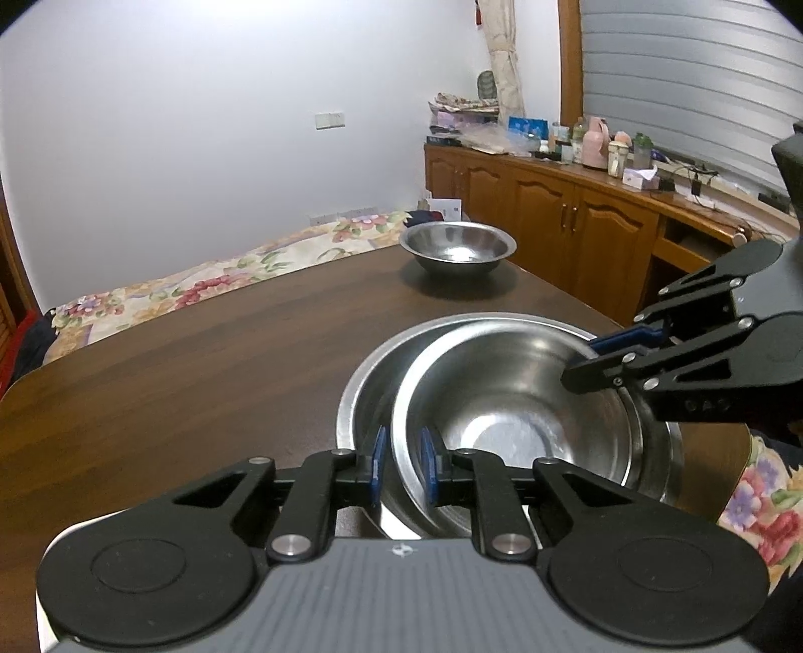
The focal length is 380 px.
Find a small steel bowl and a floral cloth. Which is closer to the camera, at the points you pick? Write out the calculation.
Small steel bowl: at (444, 248), depth: about 45.5 cm
Floral cloth: at (90, 318), depth: about 88.8 cm
Compare the depths: 45.5 < 88.8
Closer: small steel bowl
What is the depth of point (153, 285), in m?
1.112
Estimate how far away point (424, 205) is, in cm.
209.3
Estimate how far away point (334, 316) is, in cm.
35.6
